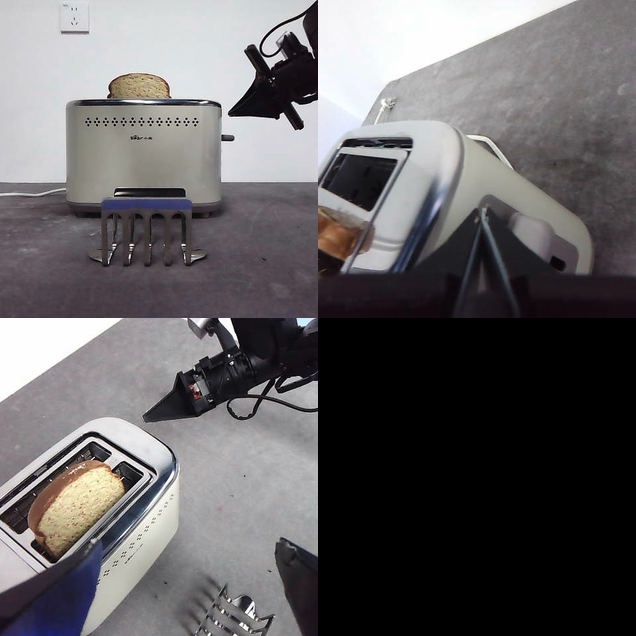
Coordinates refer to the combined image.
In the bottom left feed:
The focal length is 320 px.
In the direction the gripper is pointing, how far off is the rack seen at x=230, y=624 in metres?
approximately 0.247 metres
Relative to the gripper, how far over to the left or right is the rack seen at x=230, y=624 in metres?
right: 0.059 metres
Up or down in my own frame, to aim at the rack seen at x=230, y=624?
down
